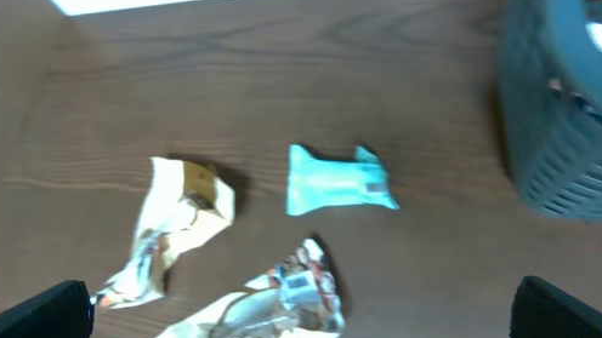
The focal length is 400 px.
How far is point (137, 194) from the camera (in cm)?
55.7
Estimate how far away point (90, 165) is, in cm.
60.0
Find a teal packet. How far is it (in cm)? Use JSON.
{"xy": [327, 183], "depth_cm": 44.6}
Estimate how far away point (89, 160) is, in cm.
60.5
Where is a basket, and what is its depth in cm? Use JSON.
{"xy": [585, 127], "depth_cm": 23.9}
